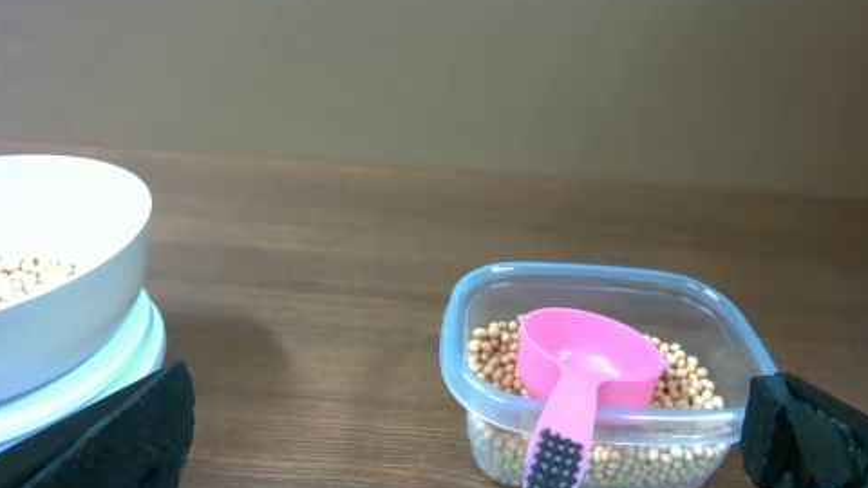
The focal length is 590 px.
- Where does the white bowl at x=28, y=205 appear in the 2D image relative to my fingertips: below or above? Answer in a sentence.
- In the 2D image, the white bowl at x=28, y=205 is above the fingertips.
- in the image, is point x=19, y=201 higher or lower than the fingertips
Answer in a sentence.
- Point x=19, y=201 is higher in the image.
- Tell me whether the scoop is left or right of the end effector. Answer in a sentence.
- That's right.
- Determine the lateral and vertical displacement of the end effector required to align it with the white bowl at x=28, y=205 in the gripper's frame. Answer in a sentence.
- It's 10.8 inches left and 3.3 inches down in the gripper's frame.
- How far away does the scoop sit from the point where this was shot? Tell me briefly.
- Looks like 12.4 inches.
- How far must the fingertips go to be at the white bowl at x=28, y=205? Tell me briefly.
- About 14.7 inches straight-line.
